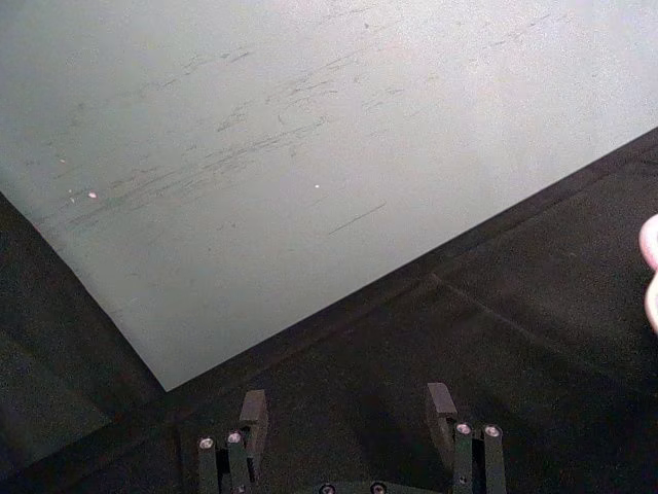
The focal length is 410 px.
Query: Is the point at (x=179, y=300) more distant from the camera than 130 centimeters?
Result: no
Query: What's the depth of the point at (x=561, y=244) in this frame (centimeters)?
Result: 39.0 centimeters
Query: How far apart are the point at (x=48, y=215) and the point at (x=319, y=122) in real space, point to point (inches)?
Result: 17.4 inches
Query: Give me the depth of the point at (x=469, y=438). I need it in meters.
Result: 0.145 meters
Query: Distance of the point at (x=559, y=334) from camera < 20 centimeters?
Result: no
